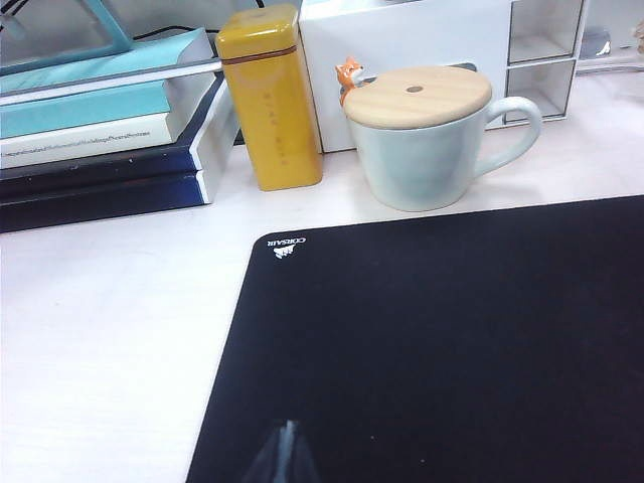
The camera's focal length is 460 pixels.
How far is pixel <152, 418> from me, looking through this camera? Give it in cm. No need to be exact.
24 cm.
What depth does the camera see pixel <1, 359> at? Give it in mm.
298 mm.
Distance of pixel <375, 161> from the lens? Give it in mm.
323 mm.
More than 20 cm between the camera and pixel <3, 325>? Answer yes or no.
Yes.
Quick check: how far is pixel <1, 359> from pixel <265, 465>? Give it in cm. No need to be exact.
30 cm.
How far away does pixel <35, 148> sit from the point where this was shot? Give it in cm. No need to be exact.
41 cm.
